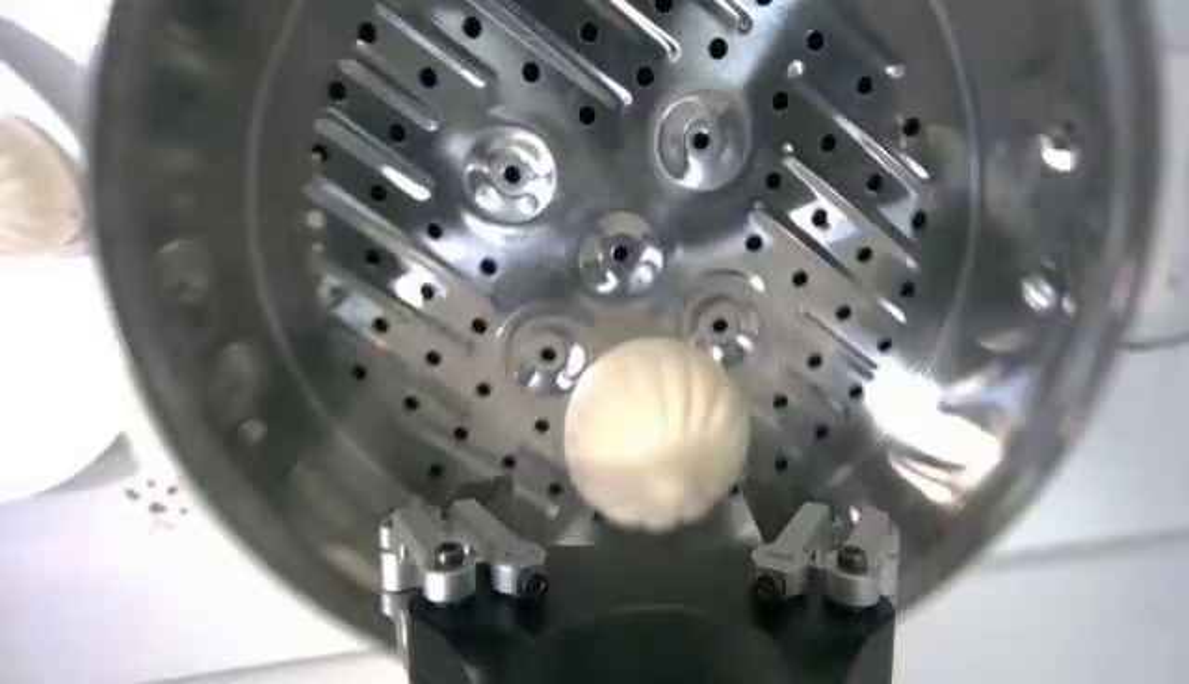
The physical width of the bun comes out to 7.0 cm.
